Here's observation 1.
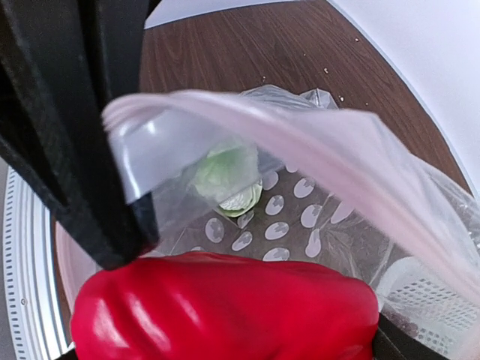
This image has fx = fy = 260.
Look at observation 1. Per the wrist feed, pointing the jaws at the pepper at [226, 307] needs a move up.
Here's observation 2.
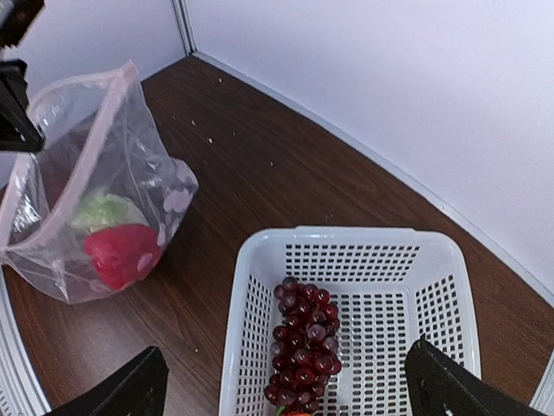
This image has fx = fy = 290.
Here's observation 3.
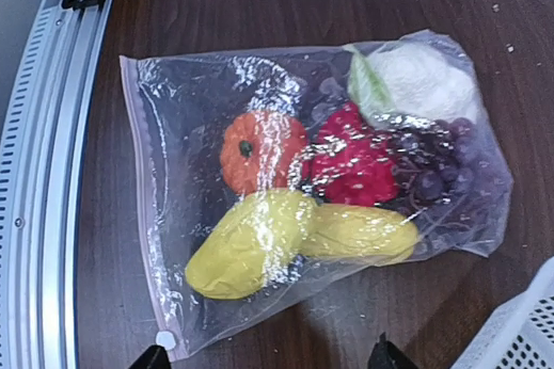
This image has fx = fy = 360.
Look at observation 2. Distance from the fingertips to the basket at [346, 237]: 0.24 m.
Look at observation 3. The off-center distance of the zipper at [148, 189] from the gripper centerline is 0.10 m to the left.
